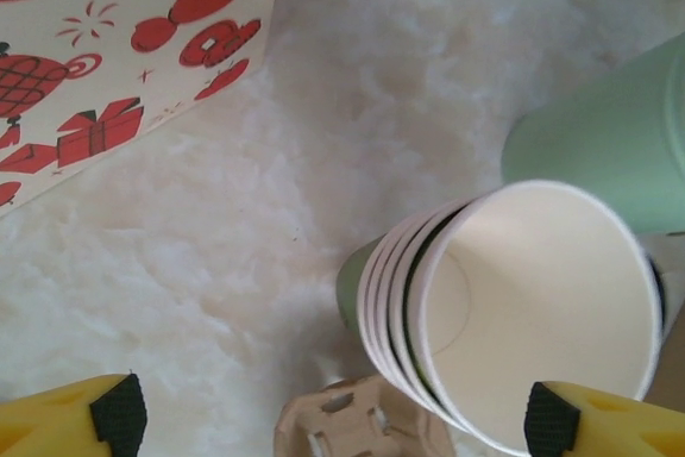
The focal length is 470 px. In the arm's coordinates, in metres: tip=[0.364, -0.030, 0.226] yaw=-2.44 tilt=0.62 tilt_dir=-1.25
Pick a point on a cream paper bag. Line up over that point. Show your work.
Cream paper bag: at (79, 72)
Where the gripper would land: (250, 319)
Gap right in the picture: about -0.078 m
Gap up in the picture: about 0.106 m
Picture right, in the arm's axes = (cos(yaw), sin(yaw)) = (cos(-2.44), sin(-2.44)) = (-0.764, -0.645)
Picture up, in the arm's axes = (-sin(yaw), cos(yaw)) = (0.645, -0.764)
Move = gap right * picture right + gap up * picture up = -0.078 * (-0.764, -0.645) + 0.106 * (0.645, -0.764) = (0.128, -0.031) m
Goal = tip + move = (0.364, -0.030) + (0.128, -0.031) = (0.492, -0.061) m
Length of the move = sqrt(0.128^2 + (-0.031)^2) = 0.132 m
Lined up before the move (within 0.02 m)? 0.132 >= 0.02, so no
